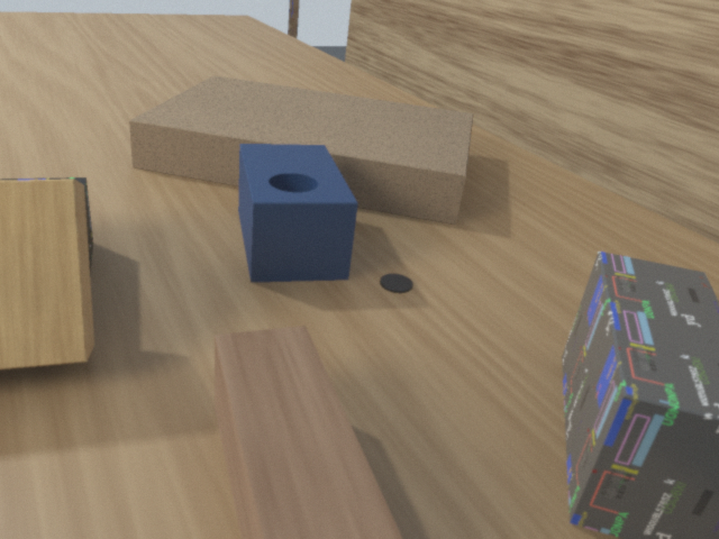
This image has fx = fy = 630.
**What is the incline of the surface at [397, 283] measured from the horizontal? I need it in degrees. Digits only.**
1

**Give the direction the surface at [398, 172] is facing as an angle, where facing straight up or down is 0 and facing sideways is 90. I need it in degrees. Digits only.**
90

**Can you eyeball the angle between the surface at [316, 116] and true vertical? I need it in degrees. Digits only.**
90

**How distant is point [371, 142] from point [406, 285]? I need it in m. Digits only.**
0.15

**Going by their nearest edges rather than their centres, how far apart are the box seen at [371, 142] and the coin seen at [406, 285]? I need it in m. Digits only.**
0.09

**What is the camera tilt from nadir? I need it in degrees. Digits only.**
61

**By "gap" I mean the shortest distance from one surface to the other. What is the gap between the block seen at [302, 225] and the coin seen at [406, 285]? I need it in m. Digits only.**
0.02

